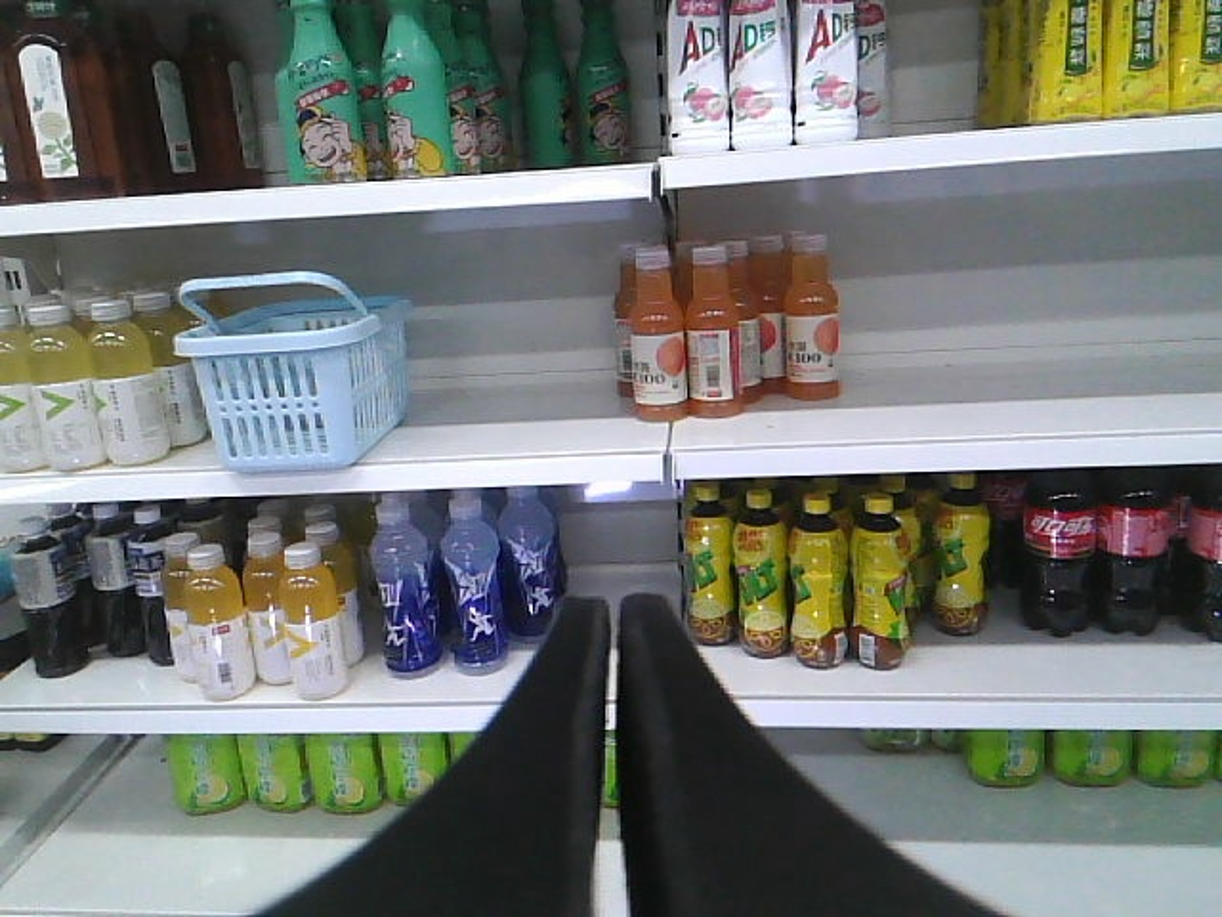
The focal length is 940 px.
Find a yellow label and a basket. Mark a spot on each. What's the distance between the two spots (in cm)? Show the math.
Yellow label: pixel (1148, 62), depth ≈ 92.0 cm
Basket: pixel (302, 377), depth ≈ 96.7 cm
Offset across the image ≈ 89.0 cm
Depth offset = 96.7 - 92.0 = 4.7 cm
Total distance = √(offset across the image² + depth offset²) = √(89.0² + 4.7²) = 89.1 cm
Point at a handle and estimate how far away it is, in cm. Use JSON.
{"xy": [184, 295], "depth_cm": 97.5}
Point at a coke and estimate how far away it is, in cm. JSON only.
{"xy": [1058, 507], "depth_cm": 109.8}
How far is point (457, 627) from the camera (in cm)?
103.5
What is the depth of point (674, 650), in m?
0.102
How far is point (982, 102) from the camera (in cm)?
115.3
